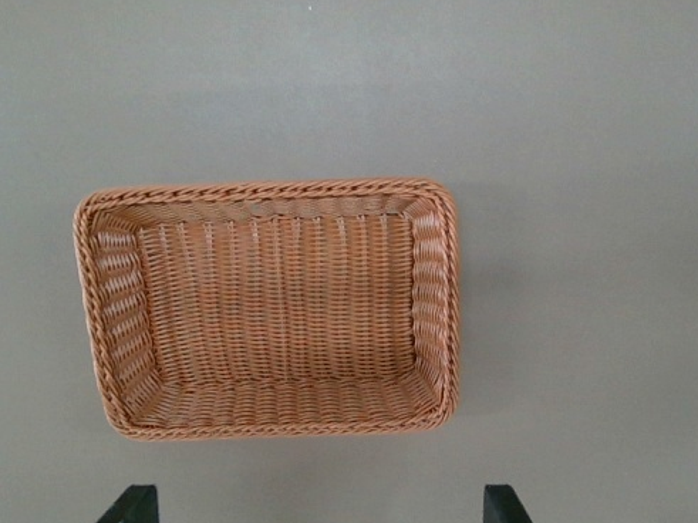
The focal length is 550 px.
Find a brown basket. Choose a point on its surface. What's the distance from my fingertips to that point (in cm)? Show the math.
Where the fingertips would meet: pixel (322, 497), depth ≈ 16.4 cm
Brown basket: pixel (259, 310), depth ≈ 56.6 cm
Forward = object depth - fingertip depth = 56.6 - 16.4 = 40.2 cm
Right of the fingertips ≈ -9.0 cm
Down from the fingertips ≈ -4.0 cm
Distance = √(forward² + right² + down²) = √(40.2² + (-9.0)² + (-4.0)²) = 41.4 cm
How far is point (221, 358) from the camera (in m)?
0.577
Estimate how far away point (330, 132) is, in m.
0.529
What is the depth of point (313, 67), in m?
0.516
